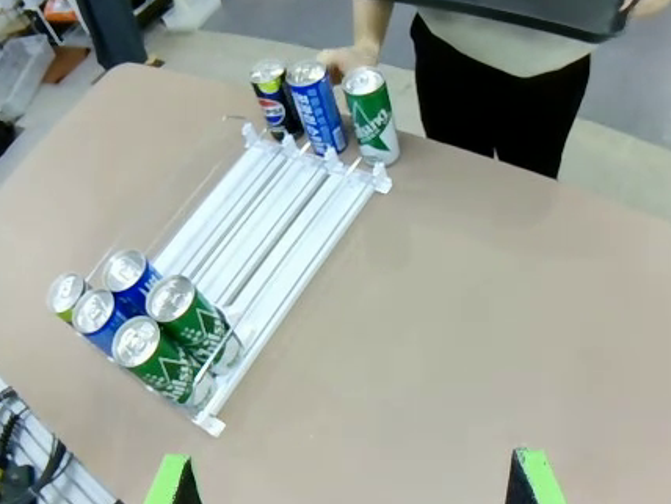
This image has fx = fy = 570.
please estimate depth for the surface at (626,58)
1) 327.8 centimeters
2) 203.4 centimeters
2) 203.4 centimeters
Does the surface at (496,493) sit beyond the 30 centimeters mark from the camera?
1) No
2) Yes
2) Yes
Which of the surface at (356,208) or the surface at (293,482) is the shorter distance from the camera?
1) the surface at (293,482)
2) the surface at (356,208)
1) the surface at (293,482)
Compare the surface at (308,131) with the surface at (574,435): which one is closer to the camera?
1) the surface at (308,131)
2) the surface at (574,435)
2) the surface at (574,435)
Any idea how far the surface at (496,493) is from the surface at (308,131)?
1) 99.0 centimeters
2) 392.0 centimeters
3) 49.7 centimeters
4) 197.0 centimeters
3) 49.7 centimeters
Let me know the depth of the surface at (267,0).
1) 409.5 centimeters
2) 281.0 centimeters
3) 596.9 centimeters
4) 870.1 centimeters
2) 281.0 centimeters
